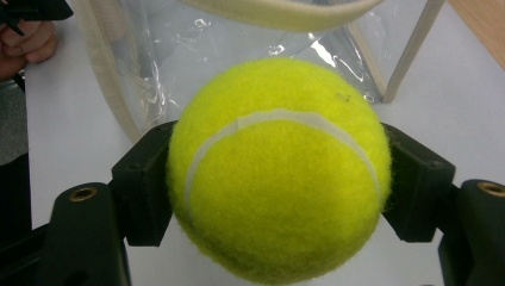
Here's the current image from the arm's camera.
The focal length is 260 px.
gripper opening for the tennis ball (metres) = 0.063
